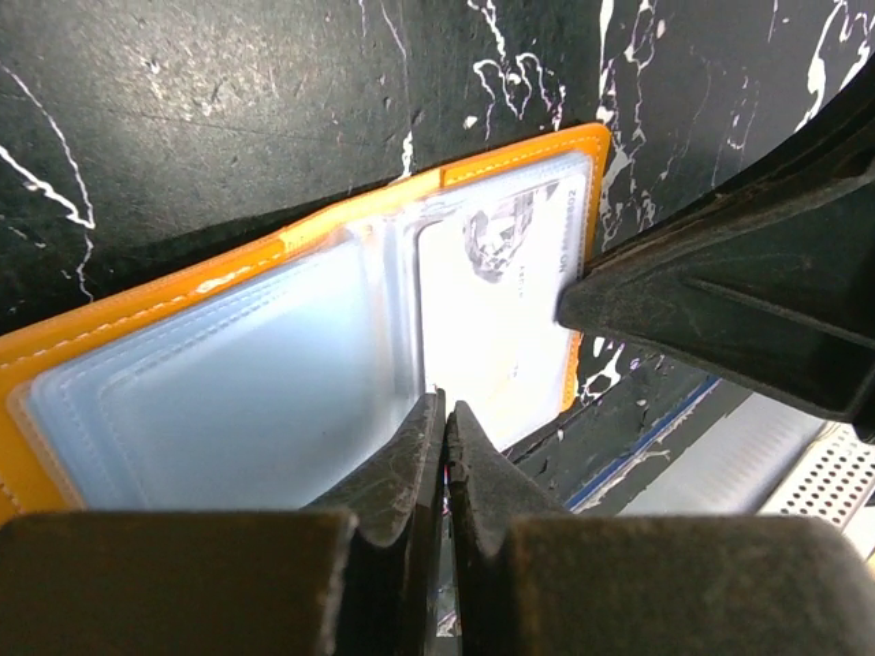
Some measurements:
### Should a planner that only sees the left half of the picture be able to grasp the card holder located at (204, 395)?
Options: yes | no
yes

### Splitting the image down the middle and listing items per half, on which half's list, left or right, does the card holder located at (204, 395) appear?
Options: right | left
left

